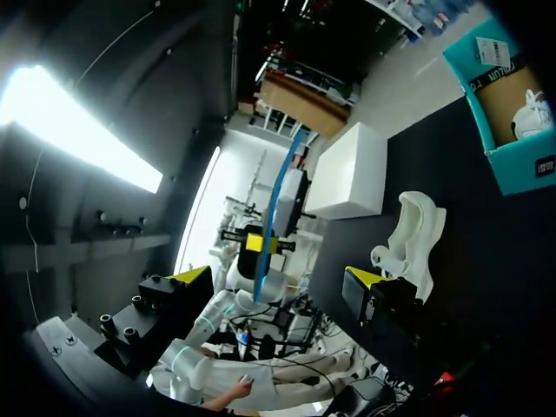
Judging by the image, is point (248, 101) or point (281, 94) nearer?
point (281, 94)

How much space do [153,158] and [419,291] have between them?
13.451 ft

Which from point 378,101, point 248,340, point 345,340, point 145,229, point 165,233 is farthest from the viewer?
point 165,233

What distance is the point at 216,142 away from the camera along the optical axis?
4.787 m

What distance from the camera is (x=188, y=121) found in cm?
379.3

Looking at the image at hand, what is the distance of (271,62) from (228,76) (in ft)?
4.960

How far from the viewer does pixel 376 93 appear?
85.40 inches

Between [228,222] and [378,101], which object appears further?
[378,101]

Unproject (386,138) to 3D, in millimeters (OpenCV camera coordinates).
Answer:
(408, -254, 587)

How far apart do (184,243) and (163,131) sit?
283.9 centimetres

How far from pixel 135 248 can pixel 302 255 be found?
3289mm

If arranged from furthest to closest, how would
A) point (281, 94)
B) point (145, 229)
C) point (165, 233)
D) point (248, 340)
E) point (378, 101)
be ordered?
point (165, 233), point (145, 229), point (281, 94), point (378, 101), point (248, 340)

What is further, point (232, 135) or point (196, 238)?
point (232, 135)

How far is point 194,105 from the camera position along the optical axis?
3603 millimetres

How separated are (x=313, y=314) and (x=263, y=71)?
484.8 centimetres

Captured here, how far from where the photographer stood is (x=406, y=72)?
1.454 meters

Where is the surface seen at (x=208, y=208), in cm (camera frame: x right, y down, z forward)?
(-194.0, 8.2, 474.5)

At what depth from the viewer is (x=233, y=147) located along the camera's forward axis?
5.028 meters

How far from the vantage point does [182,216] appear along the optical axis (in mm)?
4393

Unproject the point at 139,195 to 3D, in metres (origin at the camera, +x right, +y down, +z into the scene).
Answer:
(-2.760, -0.197, 2.861)

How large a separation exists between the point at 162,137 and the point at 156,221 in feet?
6.853

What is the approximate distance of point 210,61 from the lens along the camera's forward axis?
9.161 ft

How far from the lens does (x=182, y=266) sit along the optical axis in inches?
169.07
